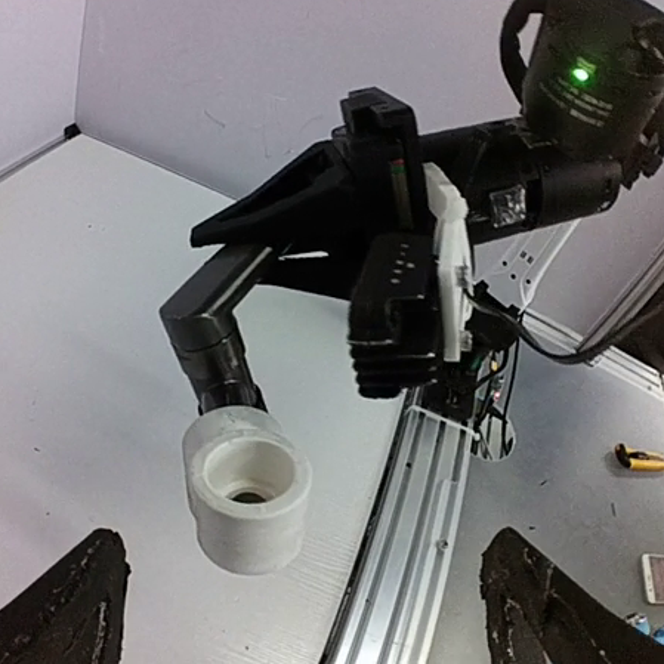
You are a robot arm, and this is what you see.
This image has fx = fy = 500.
1. am i left of the faucet stem at (212, 342)
no
2. Would moving the gripper 7 cm in its pointing direction leave it still before the faucet stem at (212, 342)?
yes
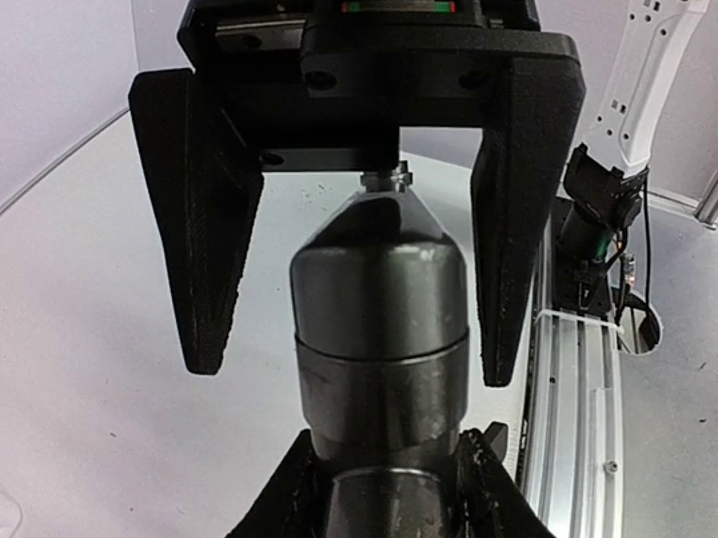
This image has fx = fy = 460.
3. am i left of the aluminium rail at (579, 397)
yes
4. Would moving the gripper 40 cm in its pointing direction leave it still before the aluminium rail at (579, 397)?
no
